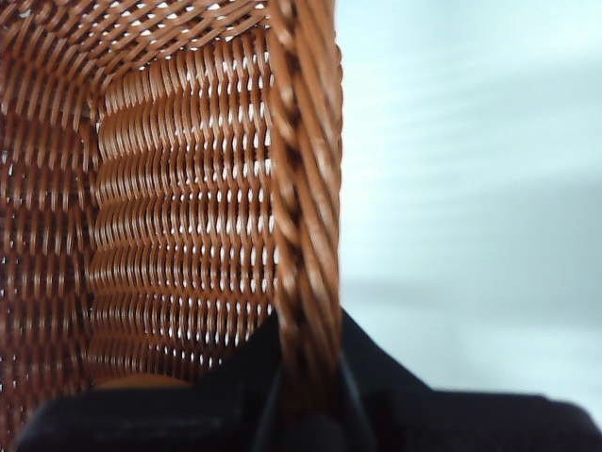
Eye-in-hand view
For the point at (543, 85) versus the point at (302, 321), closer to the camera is the point at (302, 321).
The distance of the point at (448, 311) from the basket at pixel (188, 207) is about fifteen centimetres.
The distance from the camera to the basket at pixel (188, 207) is twenty centimetres.
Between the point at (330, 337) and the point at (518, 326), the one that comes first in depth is the point at (330, 337).
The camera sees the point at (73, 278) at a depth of twenty-three centimetres.
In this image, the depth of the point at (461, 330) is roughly twenty-two centimetres.
